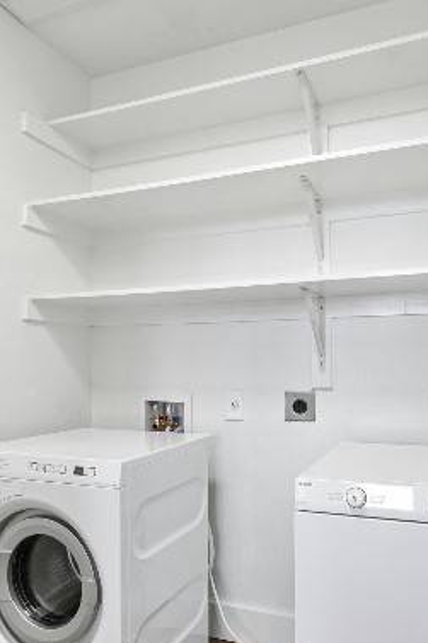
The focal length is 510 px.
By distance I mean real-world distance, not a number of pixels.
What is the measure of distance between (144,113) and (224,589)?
1.74 metres

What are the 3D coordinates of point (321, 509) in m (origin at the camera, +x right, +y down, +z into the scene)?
(0.22, 0.39, 0.99)

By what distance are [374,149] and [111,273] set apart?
119cm

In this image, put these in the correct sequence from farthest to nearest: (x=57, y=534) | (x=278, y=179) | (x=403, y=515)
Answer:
1. (x=278, y=179)
2. (x=57, y=534)
3. (x=403, y=515)

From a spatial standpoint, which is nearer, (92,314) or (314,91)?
(314,91)

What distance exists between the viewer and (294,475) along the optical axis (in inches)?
67.6

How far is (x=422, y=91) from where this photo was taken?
165 centimetres

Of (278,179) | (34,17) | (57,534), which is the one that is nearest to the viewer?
(57,534)

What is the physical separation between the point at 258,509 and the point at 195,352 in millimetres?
622

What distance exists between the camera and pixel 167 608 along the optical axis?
138cm

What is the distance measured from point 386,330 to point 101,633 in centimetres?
119

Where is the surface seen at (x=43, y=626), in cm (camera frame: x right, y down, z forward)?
(-46, 83, 133)

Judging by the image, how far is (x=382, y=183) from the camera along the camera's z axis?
158cm

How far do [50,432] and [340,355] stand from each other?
3.57 feet

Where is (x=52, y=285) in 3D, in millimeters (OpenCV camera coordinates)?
(-596, -116, 1955)

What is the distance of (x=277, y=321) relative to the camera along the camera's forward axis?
1.78 m

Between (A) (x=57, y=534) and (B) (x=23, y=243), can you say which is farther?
(B) (x=23, y=243)

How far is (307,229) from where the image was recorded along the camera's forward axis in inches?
70.1

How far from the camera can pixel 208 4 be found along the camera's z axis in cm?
177

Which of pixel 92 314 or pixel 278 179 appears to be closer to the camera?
pixel 278 179

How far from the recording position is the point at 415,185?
5.26 feet

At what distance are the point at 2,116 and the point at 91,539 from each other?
4.63 feet

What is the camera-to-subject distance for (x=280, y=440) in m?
1.74
